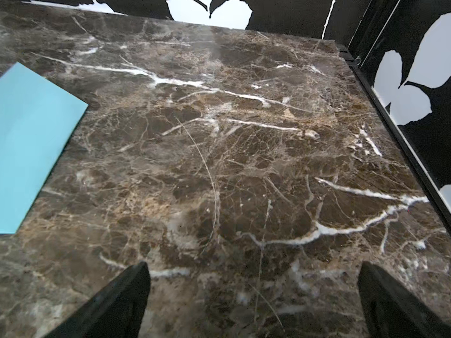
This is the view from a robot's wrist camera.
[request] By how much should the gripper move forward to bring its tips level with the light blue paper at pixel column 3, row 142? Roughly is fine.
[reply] About 8 centimetres, forward only.
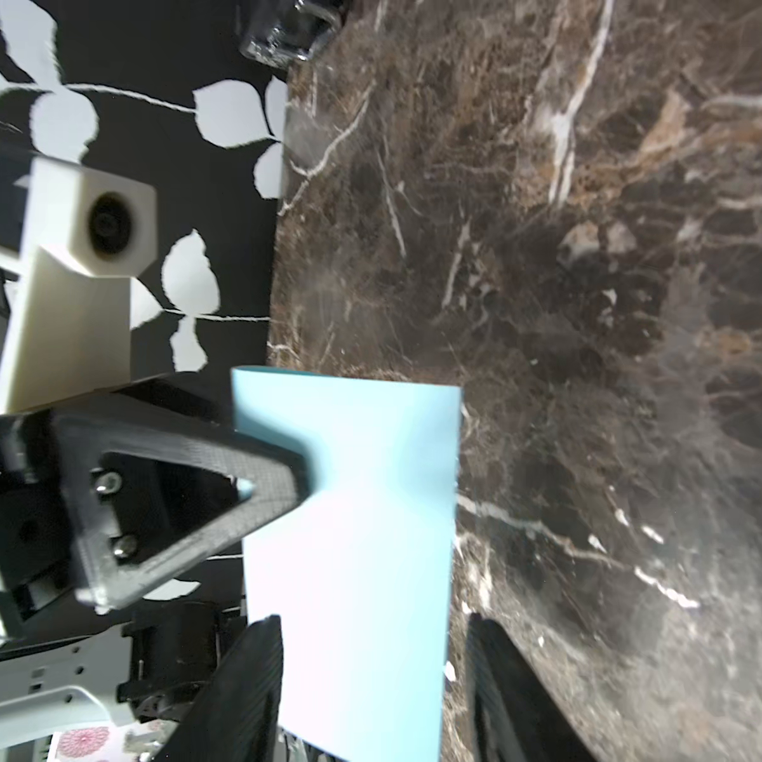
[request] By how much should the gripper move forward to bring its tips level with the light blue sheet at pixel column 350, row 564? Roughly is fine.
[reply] About 3 centimetres, forward only.
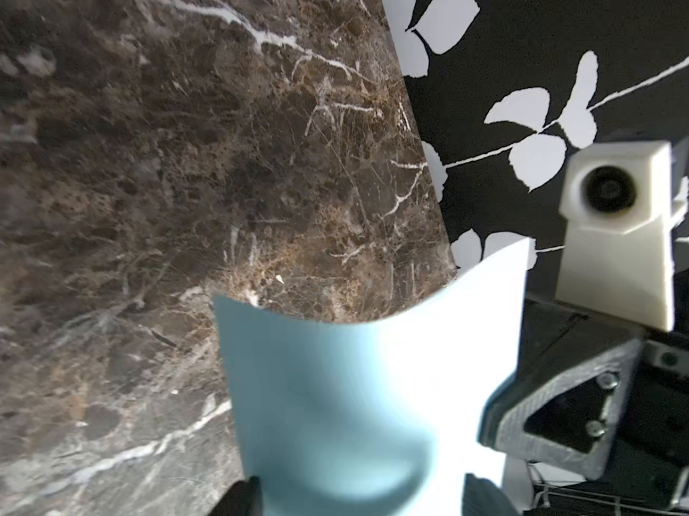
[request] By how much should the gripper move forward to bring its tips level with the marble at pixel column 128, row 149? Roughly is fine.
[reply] About 16 centimetres, forward only.
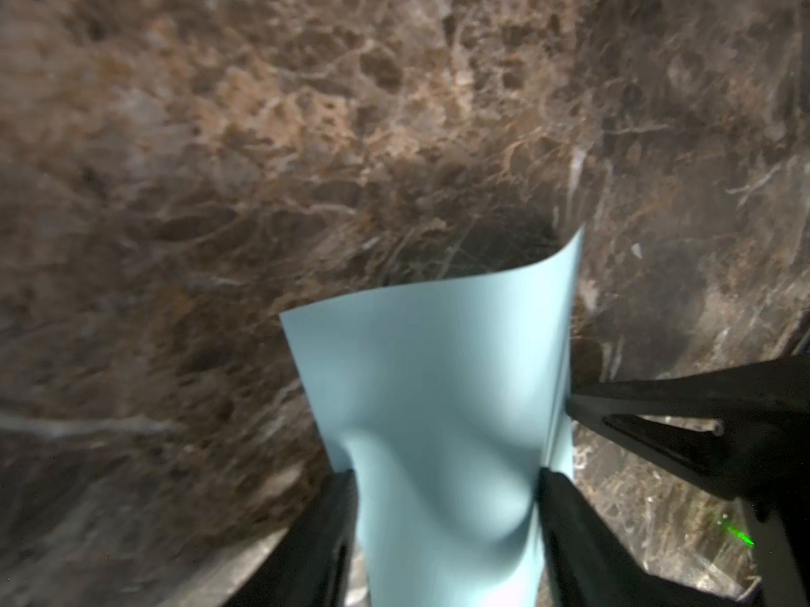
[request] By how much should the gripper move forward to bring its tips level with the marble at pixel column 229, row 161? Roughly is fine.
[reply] About 1 centimetre, forward only.
